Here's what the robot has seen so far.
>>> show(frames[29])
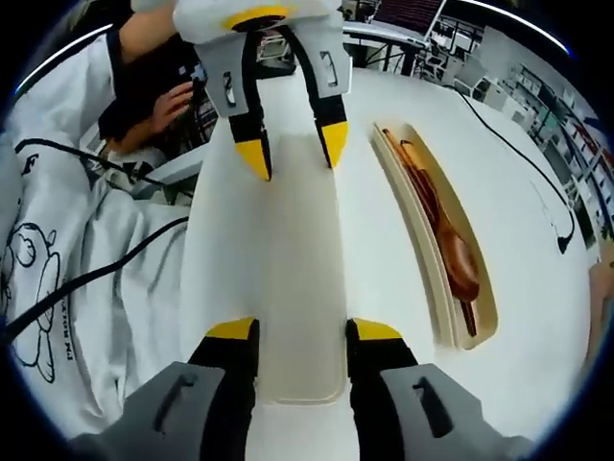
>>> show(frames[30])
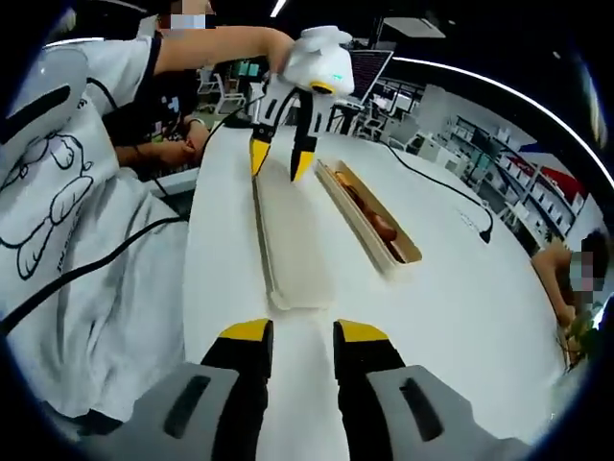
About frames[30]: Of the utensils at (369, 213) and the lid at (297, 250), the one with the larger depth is the utensils.
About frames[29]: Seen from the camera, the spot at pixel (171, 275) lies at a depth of 0.141 m.
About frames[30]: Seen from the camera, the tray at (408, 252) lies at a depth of 0.217 m.
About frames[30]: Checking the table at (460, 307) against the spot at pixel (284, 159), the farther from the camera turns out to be the spot at pixel (284, 159).
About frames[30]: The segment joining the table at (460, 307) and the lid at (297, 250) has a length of 0.218 m.
